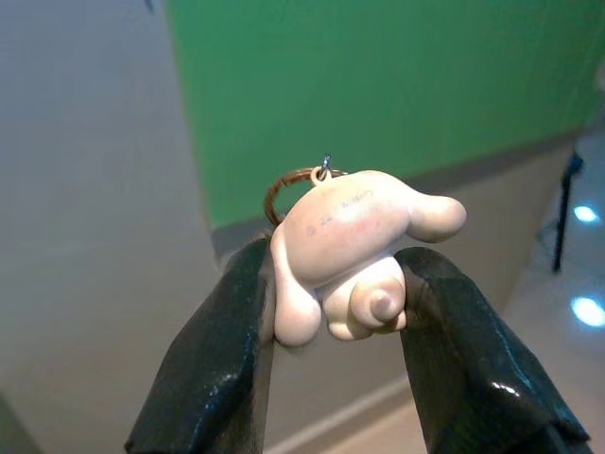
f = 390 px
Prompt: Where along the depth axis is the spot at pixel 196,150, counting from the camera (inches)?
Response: 13.8 in

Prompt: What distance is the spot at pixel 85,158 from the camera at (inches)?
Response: 12.3 in

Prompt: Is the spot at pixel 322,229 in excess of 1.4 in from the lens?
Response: Yes

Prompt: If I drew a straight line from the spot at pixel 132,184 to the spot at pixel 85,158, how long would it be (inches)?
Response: 1.7 in

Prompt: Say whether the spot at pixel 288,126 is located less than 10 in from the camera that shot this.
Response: No

